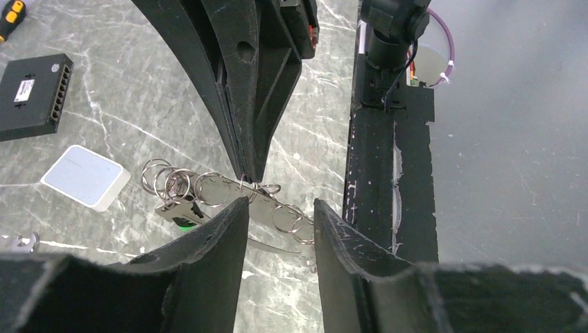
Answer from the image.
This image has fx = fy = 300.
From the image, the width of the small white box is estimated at seven centimetres.
